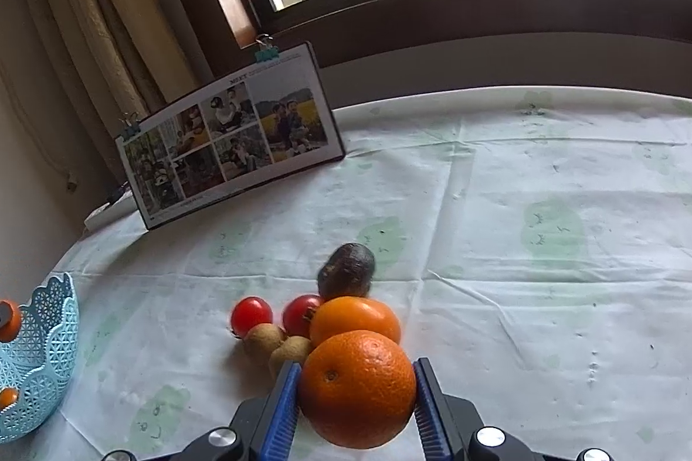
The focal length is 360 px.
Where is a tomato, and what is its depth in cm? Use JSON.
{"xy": [250, 311], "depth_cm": 21.1}
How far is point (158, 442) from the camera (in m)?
0.18
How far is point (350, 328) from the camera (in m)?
0.17
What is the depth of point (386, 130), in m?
0.41
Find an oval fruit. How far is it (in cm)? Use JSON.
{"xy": [348, 272], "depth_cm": 20.3}
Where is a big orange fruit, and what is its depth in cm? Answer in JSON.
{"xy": [358, 378], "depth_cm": 10.1}
